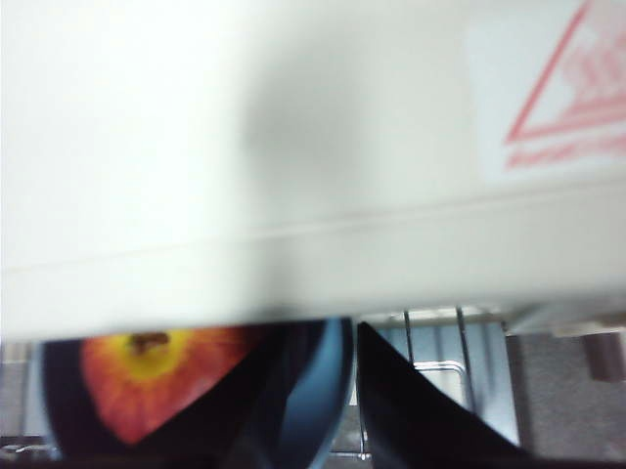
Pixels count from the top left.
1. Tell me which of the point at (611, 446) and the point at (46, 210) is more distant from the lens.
the point at (611, 446)
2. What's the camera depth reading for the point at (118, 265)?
about 65mm
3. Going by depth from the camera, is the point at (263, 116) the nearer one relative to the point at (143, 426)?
yes
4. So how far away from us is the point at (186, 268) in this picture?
about 61mm
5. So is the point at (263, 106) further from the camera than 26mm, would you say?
yes
